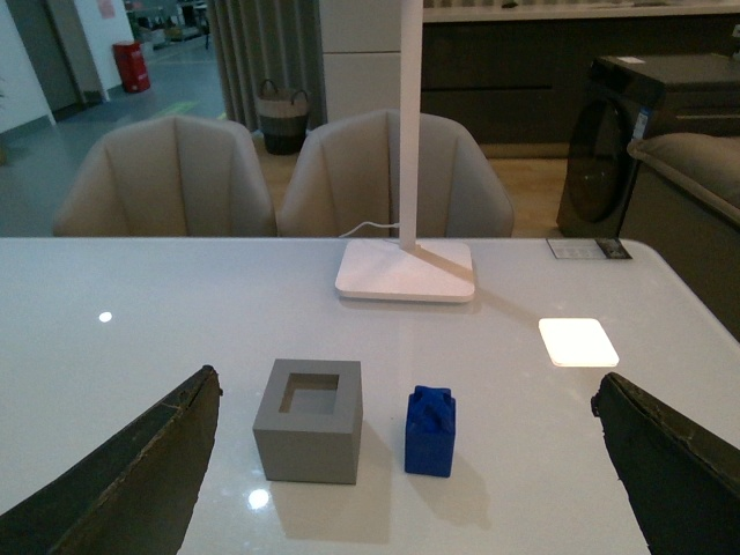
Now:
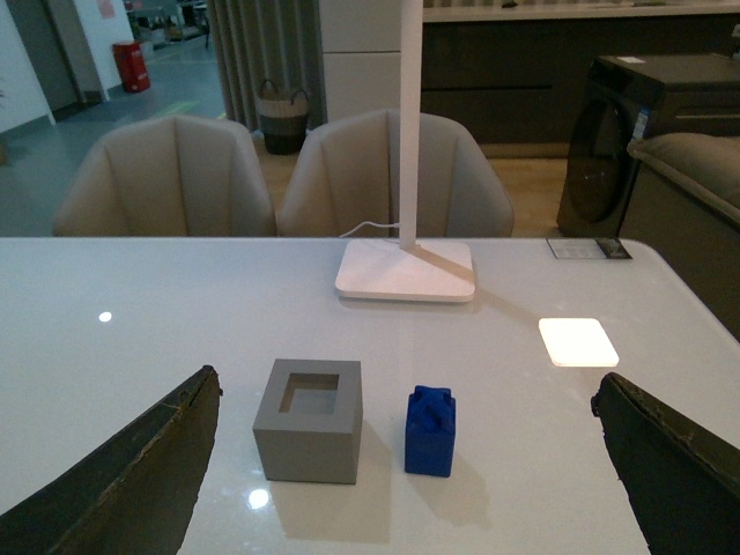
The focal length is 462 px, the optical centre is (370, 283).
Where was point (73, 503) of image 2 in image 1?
on the gripper
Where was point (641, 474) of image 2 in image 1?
on the gripper
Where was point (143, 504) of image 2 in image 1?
on the gripper
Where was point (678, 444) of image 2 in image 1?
on the gripper
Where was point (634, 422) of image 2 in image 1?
on the gripper
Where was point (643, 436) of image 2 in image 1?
on the gripper
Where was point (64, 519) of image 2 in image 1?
on the gripper
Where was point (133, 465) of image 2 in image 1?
on the gripper
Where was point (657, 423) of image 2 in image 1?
on the gripper
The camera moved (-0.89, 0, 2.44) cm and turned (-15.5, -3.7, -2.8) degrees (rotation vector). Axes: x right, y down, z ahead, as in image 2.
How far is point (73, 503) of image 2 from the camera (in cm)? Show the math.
Match in image 1: it moves with the camera, so can't triangulate
Estimated depth: about 6.2 cm
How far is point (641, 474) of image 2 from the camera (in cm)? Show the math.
Match in image 1: it moves with the camera, so can't triangulate
Estimated depth: about 8.5 cm
